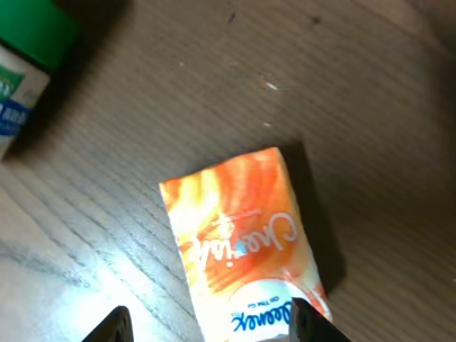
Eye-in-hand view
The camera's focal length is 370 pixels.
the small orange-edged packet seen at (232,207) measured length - 6.9 centimeters.
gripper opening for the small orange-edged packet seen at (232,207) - 4.8 centimeters.
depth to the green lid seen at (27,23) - 13.9 centimeters.
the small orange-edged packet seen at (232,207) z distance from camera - 14.1 centimeters.
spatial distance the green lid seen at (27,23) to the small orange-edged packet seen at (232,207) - 10.6 centimeters.
